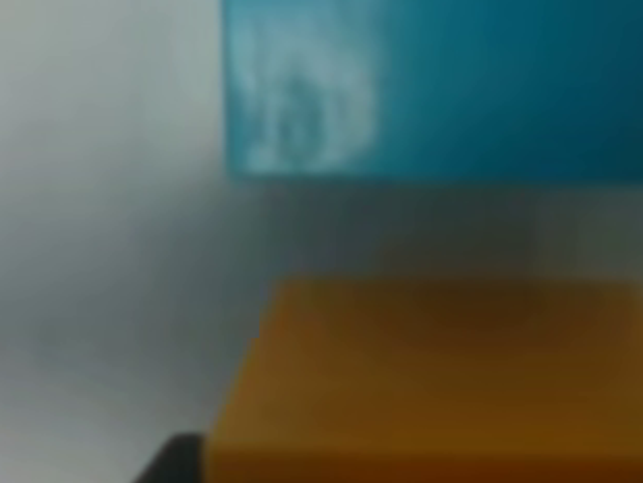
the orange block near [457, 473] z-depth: 10.2 cm
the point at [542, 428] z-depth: 10.5 cm
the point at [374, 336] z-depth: 12.5 cm
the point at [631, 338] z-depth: 12.3 cm
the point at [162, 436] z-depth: 15.8 cm
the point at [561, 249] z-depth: 14.5 cm
